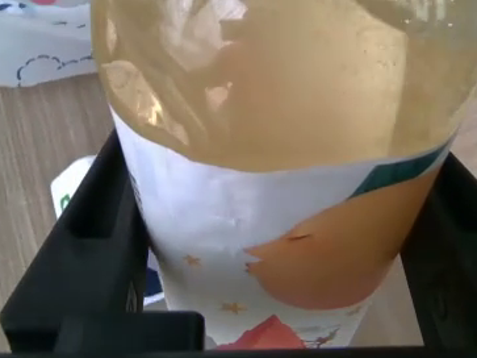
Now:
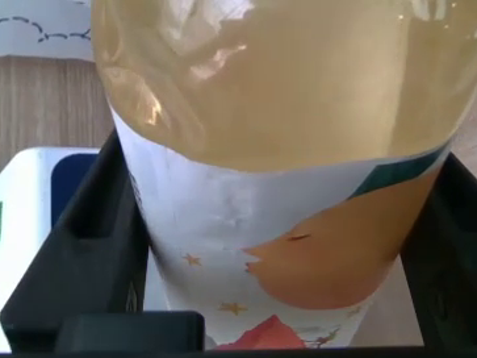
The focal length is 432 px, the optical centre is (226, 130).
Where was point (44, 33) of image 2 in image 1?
[61, 63]
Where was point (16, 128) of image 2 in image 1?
[55, 134]
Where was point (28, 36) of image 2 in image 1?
[50, 67]
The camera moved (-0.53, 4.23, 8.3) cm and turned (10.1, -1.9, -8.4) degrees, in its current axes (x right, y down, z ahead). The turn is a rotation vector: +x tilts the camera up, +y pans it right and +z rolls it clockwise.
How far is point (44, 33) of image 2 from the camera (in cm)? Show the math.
Match in image 1: (61, 63)
Lens distortion: small
With the camera's turn undone = (61, 63) rotated by (-10.1, 1.9, 8.4) degrees = (85, 118)
Disparity in y = 118 - 33 = 85 px
Pixels from centre = 118 - 130 = -12 px
Depth = (focal length · move down - pixels from centre · move ahead) / disparity = (432 · 4.23 - (-12) · 8.3) / 85 = (1827.36 - (-99.6)) / 85 = 1926.96 / 85 = 22.7 cm
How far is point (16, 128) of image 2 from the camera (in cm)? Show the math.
Match in image 1: (55, 134)
Lens distortion: small
With the camera's turn undone = (55, 134) rotated by (-10.1, 1.9, 8.4) degrees = (65, 186)
Disparity in y = 186 - 128 = 58 px
Pixels from centre = 186 - 130 = 56 px
Depth = (focal length · move down - pixels from centre · move ahead) / disparity = (432 · 4.23 - 56 · 8.3) / 58 = (1827.36 - 464.8) / 58 = 1362.56 / 58 = 23.5 cm
